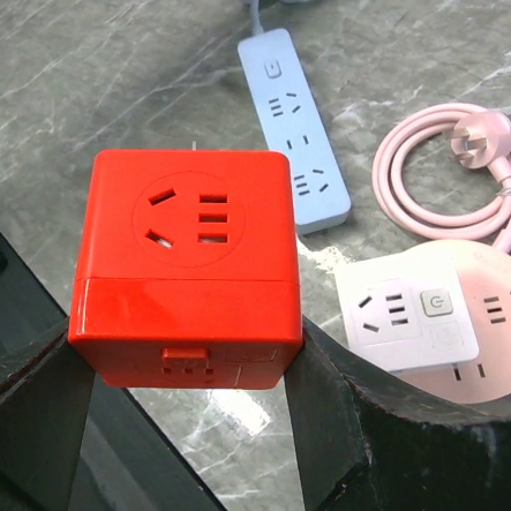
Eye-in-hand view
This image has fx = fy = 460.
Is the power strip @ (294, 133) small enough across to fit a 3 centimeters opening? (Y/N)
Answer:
N
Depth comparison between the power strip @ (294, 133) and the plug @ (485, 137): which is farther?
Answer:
The more distant is the power strip.
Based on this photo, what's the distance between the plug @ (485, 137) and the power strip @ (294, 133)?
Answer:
About 128 millimeters.
